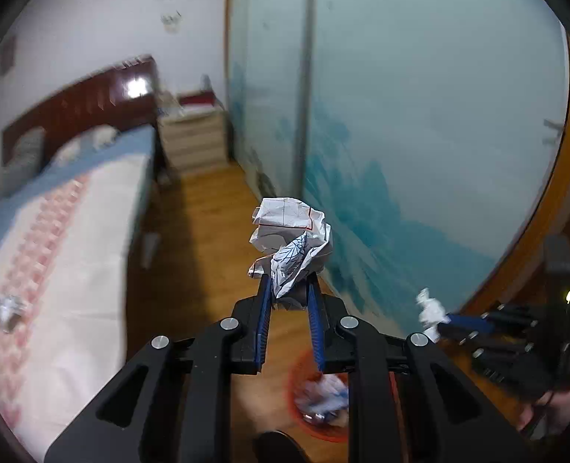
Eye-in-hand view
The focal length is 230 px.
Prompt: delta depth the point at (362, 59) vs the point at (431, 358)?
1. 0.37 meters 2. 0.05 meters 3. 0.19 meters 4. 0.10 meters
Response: 1

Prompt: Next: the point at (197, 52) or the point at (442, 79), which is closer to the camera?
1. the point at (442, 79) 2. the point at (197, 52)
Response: 1

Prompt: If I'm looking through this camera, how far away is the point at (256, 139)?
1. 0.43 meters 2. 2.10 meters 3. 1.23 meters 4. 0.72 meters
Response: 3

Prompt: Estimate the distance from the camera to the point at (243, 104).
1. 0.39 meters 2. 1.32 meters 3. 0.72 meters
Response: 2

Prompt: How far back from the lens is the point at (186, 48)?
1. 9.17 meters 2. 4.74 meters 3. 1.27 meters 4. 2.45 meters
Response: 3

